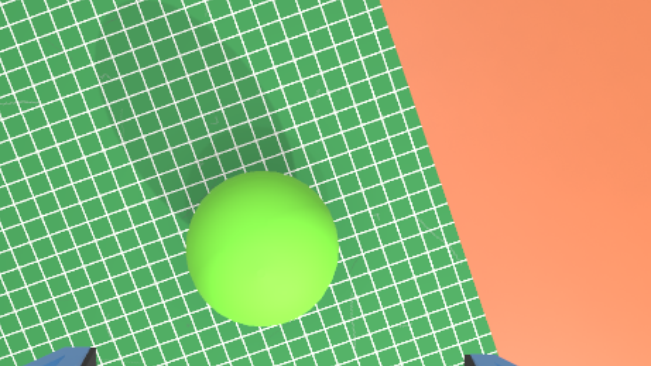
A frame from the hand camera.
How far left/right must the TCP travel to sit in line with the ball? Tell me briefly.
0.3 inches left, roughly.
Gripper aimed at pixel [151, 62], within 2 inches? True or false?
False
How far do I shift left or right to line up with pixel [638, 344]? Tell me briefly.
Looks like 7.0 inches right.
